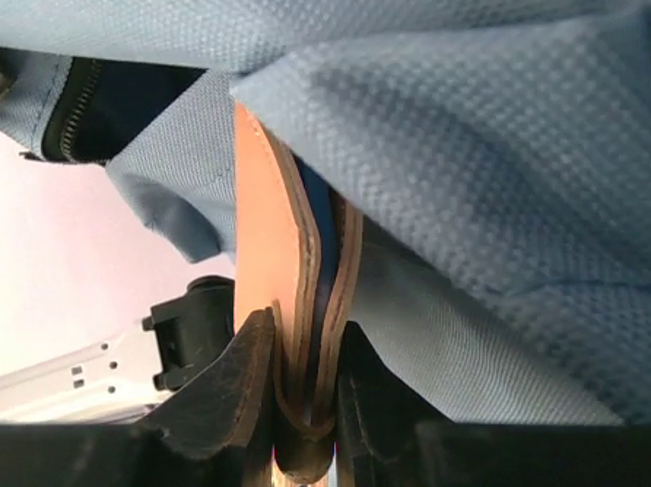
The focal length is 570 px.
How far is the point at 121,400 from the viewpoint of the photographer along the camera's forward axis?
42.5 centimetres

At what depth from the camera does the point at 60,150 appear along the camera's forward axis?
0.531 feet

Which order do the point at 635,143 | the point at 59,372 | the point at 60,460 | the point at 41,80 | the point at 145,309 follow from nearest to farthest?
1. the point at 60,460
2. the point at 635,143
3. the point at 41,80
4. the point at 59,372
5. the point at 145,309

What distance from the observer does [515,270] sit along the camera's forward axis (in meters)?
0.080

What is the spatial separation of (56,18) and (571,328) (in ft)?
0.379

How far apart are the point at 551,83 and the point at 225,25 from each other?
0.053 meters

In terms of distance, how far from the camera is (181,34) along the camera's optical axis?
0.104 metres

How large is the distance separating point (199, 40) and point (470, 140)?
52mm

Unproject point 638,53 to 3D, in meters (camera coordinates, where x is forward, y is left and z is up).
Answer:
(0.072, -0.039, 0.024)

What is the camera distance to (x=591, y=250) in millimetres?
81

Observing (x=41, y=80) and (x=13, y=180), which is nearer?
(x=41, y=80)

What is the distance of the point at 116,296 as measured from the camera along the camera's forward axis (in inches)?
28.25

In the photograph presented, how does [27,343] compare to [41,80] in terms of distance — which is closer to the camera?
[41,80]

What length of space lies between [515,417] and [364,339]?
0.039 metres

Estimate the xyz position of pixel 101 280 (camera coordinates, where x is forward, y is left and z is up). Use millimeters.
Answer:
(706, 280, -47)

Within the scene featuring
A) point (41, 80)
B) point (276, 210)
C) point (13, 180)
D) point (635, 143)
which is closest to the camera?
point (635, 143)

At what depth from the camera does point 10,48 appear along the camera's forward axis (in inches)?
5.84

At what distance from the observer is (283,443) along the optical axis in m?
0.114

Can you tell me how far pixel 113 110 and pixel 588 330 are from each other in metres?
0.141

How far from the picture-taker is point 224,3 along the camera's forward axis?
9.5cm

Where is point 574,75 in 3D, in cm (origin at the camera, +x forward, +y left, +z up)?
(7.4, -3.2, 2.2)

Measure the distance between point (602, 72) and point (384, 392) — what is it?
5.6cm

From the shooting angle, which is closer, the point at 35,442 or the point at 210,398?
the point at 35,442
